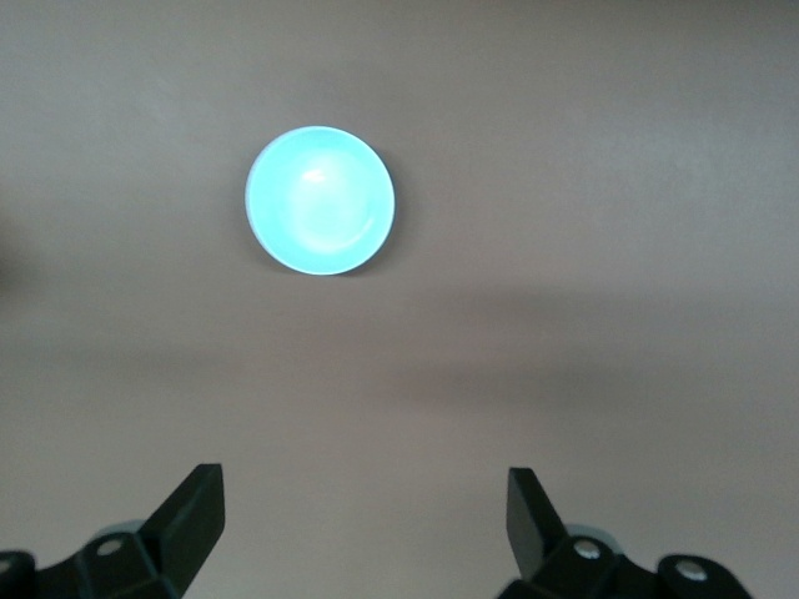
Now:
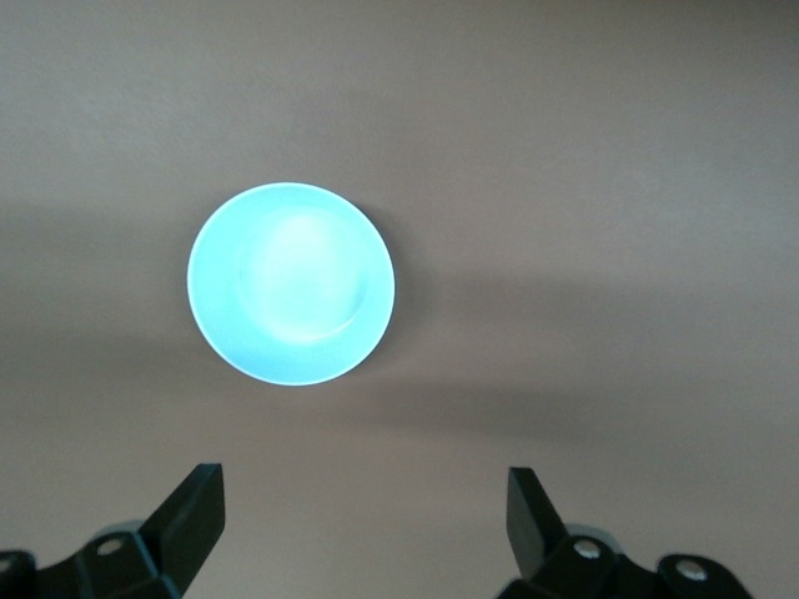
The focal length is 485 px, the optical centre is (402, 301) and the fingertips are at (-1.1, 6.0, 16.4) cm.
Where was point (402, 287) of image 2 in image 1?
[401, 210]
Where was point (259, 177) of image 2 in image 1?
[291, 129]
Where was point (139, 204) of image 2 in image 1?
[204, 152]
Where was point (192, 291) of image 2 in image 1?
[250, 207]
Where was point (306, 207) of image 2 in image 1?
[329, 149]
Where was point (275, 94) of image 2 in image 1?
[299, 67]
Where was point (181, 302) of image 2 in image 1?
[240, 226]
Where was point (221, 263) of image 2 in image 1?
[269, 190]
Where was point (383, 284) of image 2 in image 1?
[387, 201]
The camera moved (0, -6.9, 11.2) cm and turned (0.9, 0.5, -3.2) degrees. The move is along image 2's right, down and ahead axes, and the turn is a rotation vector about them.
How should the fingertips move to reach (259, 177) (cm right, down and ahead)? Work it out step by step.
Same point in image 1: (291, 129)
Lens distortion: small
Corrected for the turn = (291, 129) rotated by (-0.9, -0.5, 3.2) degrees = (297, 131)
Disparity in y = 131 - 177 = -46 px
Pixels from centre = 131 - 301 = -170 px
Depth = (focal length × move down - pixels from centre × move ahead) / disparity = (485 × (-6.9) - (-170) × 11.2) / (-46) = (-3346.5 - (-1904)) / (-46) = -1442.5 / (-46) = 31.4 cm
Right of the camera = (x - centre x) × depth / focal length = (259 - 402) × 31.4 / 485 = -9.3 cm
Down from the camera = (y - centre y) × depth / focal length = (177 - 301) × 31.4 / 485 = -8.0 cm
From the fingertips = (right, down, depth) - fingertips = (-9.3, -8.0, 31.4) - (-1.1, 6.0, 16.4) = (-8.2, -14.0, 15.0) cm
Between the fingers? no
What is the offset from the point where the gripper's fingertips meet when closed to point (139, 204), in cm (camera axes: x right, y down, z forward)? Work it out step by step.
Same point in image 1: (204, 152)
Lens distortion: small
Corrected for the turn = (204, 152) rotated by (-0.9, -0.5, 3.2) degrees = (208, 149)
Disparity in x = 208 - 139 = 69 px
Pixels from centre = 208 - 402 = -194 px
Depth = (focal length × move right - pixels from centre × move ahead) / disparity = (485 × 0 - (-194) × 11.2) / 69 = (0 - (-2172.8)) / 69 = 2172.8 / 69 = 31.5 cm
Right of the camera ≈ -17.3 cm
Down from the camera ≈ -6.4 cm
From the fingertips = (right, down, depth) - fingertips = (-17.3, -6.4, 31.5) - (-1.1, 6.0, 16.4) = (-16.2, -12.4, 15.1) cm
Between the fingers? no
